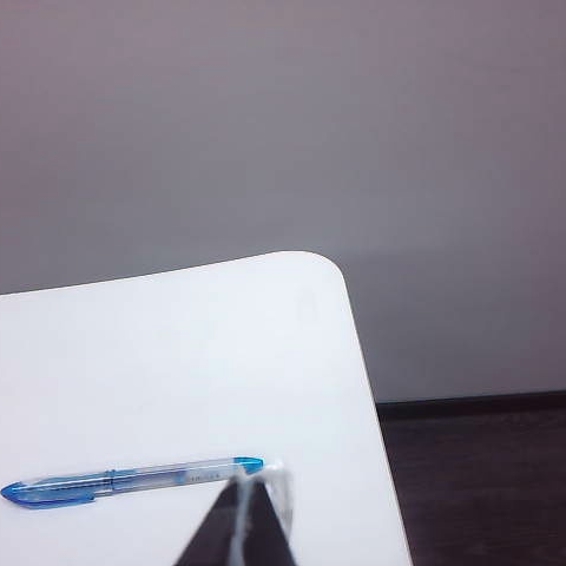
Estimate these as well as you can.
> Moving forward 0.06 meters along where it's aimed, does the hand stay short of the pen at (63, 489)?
Yes
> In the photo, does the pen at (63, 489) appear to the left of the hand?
Yes
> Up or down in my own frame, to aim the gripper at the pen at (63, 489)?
Down
